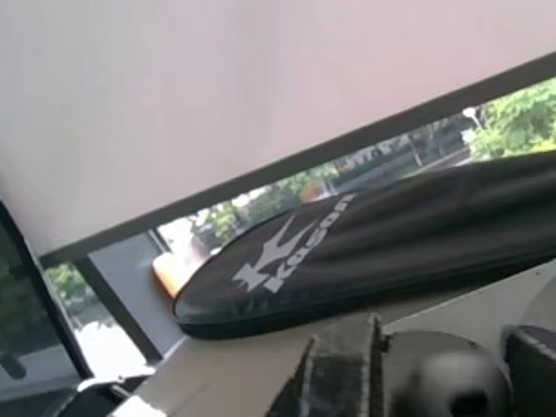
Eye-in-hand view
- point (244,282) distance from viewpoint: 0.692 metres
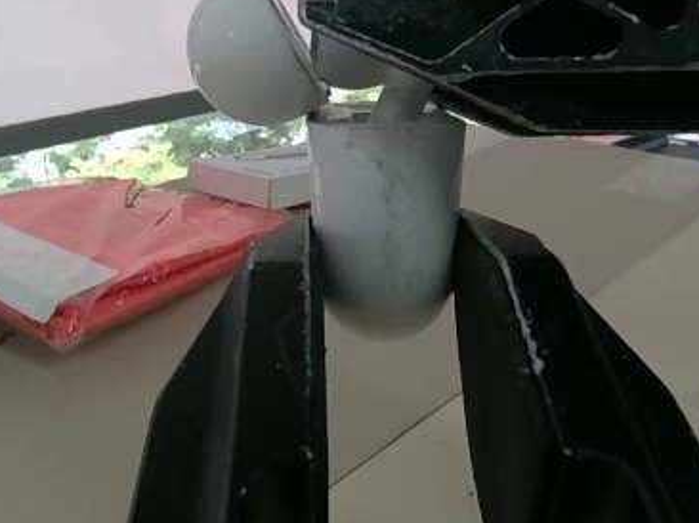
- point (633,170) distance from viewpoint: 0.638 metres
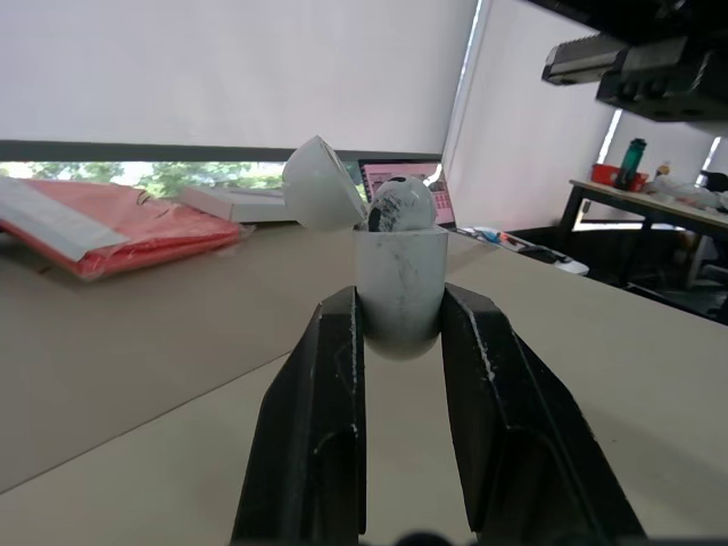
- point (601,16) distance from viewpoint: 0.134 metres
